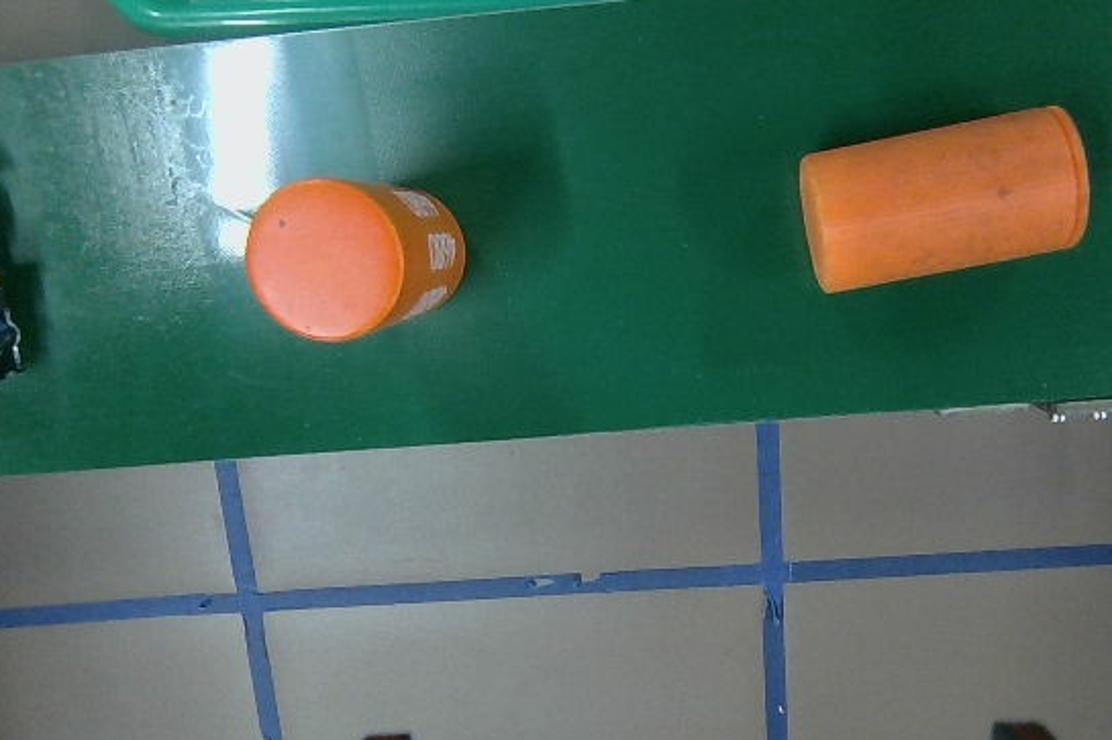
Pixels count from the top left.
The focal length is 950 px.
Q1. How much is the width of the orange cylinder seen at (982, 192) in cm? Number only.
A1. 4.3

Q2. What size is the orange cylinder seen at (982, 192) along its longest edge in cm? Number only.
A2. 8.3

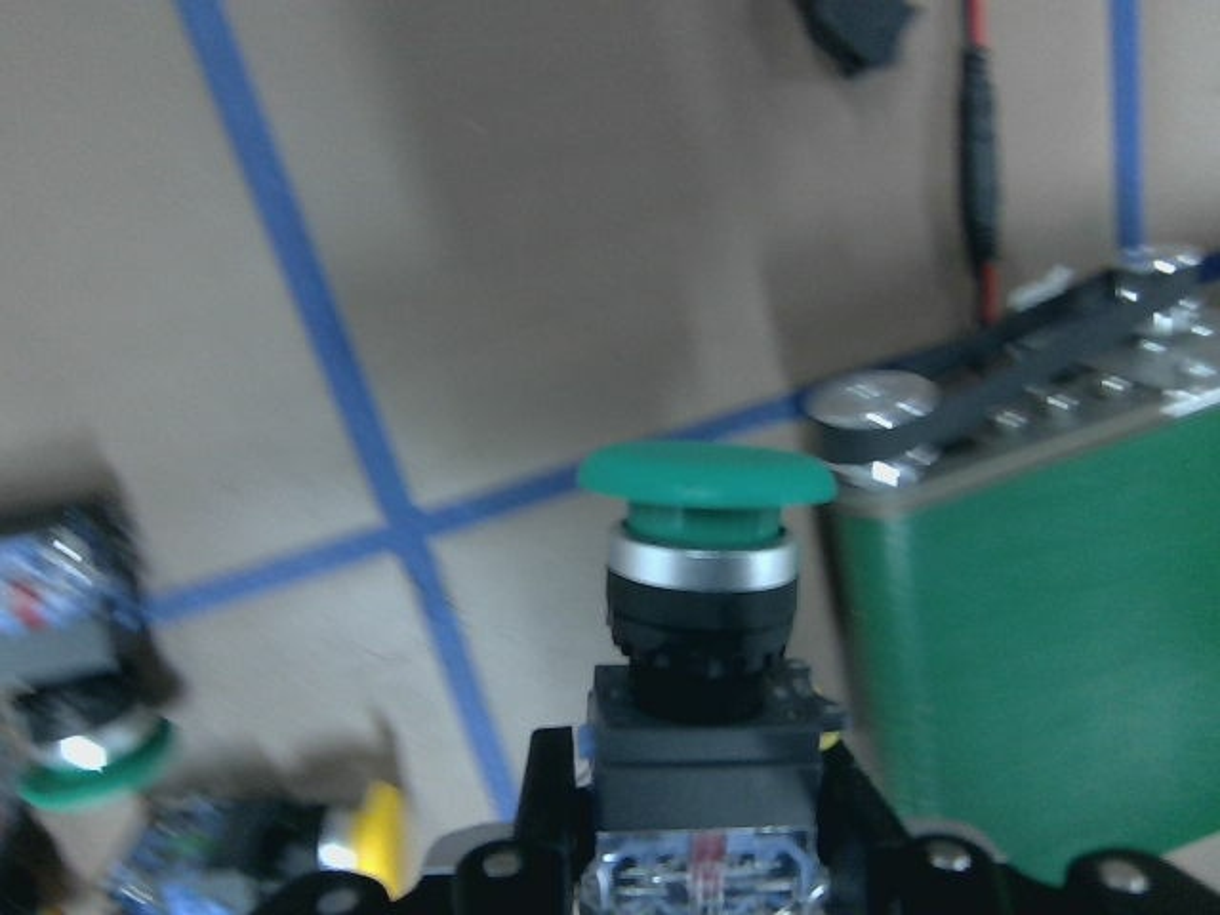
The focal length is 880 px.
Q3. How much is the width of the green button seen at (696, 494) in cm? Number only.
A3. 1.6

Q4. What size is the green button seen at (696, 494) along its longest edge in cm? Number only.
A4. 3.5

